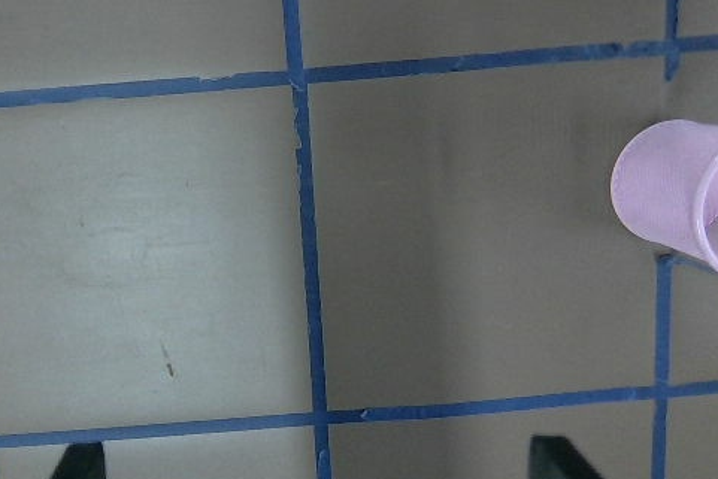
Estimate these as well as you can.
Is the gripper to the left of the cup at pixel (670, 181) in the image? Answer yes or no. Yes
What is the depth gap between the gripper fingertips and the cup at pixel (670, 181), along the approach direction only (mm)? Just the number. 241
